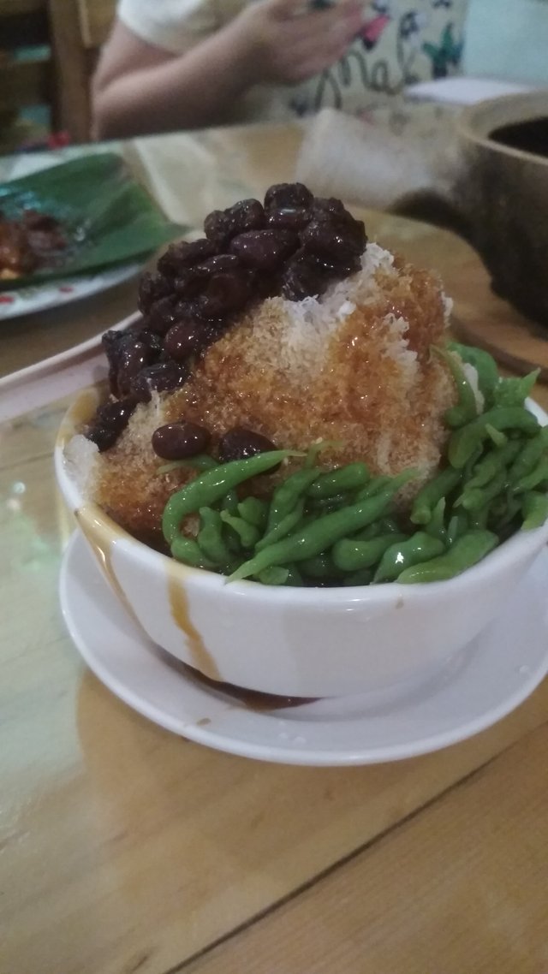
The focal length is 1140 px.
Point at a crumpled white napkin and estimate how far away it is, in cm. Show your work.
Location: (382, 155)
Edges: (299, 161), (458, 151)
Span in pixels = √((458 − 299)² + (161 − 151)²) = 159 px
True span ≈ 10.5 cm
Distance = focal length × true span / span in pixels = 1140 × 10.5 / 159 = 75.3 cm
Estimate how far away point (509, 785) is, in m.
0.404
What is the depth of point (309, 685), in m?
0.395
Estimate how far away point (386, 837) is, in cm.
38.7
